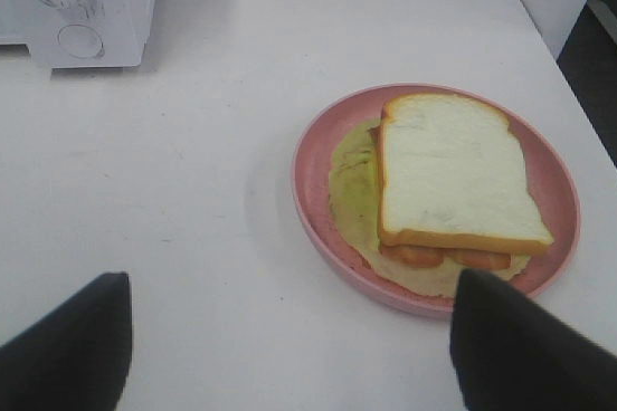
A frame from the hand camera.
How far would the fingers have to move in a straight line to touch the sandwich seen at (456, 178)? approx. 0.292 m
The pink plate seen at (315, 160) — depth? approx. 0.444 m
Need to know: does aligning with the pink plate seen at (315, 160) require a leftward move of the jaws? Yes or no? no
